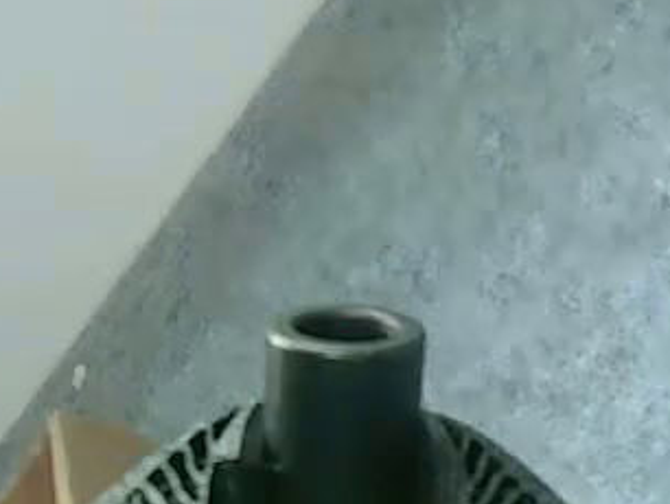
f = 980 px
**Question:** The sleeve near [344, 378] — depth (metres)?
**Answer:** 0.11 m

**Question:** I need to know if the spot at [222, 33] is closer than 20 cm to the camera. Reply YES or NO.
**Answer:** NO

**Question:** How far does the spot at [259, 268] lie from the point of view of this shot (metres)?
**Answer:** 0.38 m

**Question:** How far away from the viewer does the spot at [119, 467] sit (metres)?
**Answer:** 0.33 m

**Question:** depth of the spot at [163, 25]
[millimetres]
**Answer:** 428 mm

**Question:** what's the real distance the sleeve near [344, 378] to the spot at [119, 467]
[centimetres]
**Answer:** 23 cm

